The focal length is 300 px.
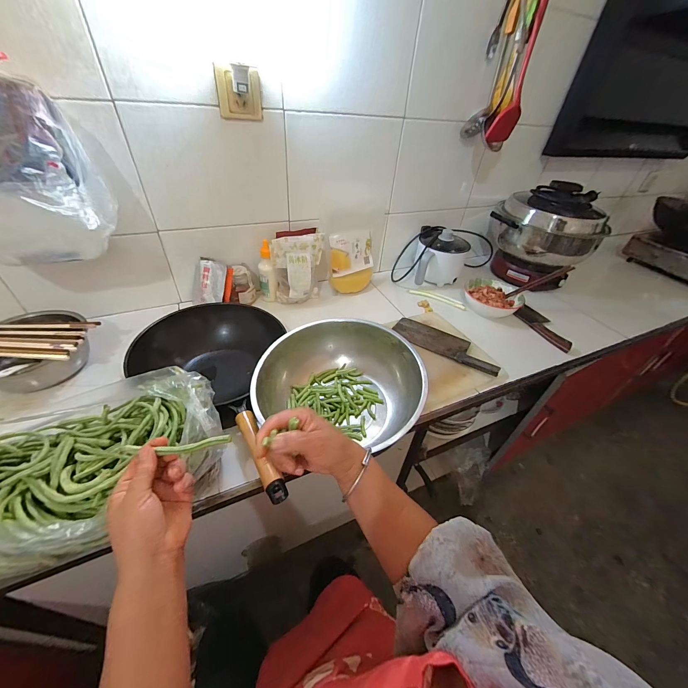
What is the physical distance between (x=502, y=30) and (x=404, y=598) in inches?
46.78

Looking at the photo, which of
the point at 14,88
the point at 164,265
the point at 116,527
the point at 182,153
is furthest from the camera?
the point at 164,265

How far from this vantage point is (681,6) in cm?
71.7

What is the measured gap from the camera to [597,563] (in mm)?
1088

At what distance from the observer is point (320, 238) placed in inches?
32.85

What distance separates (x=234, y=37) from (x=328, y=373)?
69.3 centimetres

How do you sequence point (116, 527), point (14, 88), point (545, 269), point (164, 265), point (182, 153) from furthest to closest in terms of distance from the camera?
point (545, 269) > point (164, 265) > point (182, 153) > point (14, 88) > point (116, 527)

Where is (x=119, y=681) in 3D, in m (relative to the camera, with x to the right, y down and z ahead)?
(-0.191, 0.287, 0.256)

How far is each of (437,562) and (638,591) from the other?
131.1 centimetres

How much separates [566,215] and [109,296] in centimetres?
136.2

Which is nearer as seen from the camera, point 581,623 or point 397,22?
point 397,22

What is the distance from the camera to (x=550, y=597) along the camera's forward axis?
103.1 centimetres

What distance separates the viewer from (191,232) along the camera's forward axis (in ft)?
2.543

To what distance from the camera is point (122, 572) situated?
0.281 m

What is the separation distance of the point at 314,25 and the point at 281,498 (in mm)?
909

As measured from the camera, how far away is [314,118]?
698 millimetres

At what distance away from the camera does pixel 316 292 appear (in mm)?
931

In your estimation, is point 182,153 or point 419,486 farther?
point 419,486

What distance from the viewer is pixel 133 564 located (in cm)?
28.2

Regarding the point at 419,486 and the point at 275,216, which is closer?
the point at 275,216

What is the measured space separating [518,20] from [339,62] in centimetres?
44.7

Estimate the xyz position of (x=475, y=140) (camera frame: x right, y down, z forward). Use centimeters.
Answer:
(38.6, -59.7, 88.2)

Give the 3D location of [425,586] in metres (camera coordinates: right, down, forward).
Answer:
(0.088, 0.264, 0.326)
